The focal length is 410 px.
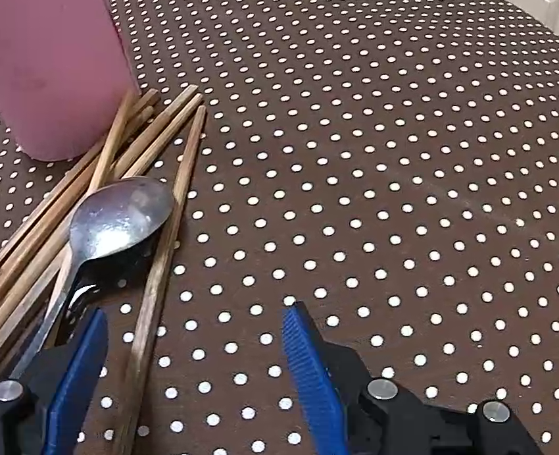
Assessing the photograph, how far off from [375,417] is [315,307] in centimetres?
6.9

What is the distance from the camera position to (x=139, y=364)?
13.1 centimetres

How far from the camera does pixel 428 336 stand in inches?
5.38

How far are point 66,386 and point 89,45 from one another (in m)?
0.150

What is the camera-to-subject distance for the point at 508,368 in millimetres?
127

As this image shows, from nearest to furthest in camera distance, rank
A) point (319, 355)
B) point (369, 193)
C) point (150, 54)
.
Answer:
point (319, 355) < point (369, 193) < point (150, 54)

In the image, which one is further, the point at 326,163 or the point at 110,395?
the point at 326,163

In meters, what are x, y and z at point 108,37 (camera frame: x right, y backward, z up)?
(-0.078, -0.166, 0.092)

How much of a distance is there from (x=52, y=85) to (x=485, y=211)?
0.669 ft

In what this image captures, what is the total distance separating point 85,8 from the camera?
14.6 cm

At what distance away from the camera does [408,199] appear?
169 millimetres

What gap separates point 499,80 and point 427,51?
0.050m

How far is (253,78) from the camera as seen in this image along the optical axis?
0.726 feet

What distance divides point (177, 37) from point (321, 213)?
177 millimetres

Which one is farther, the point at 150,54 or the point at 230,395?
the point at 150,54

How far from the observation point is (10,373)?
0.127 metres

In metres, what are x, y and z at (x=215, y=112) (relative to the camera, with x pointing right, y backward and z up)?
(-0.032, -0.206, 0.060)

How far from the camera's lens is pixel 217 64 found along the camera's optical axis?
23.3 centimetres

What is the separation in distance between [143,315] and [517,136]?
201mm

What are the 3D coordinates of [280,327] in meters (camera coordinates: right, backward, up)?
(0.001, -0.141, -0.035)

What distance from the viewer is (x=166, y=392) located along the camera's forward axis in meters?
0.129

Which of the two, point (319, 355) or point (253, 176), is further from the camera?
point (253, 176)

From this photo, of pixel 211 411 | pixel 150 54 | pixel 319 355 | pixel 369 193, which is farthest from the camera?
pixel 150 54
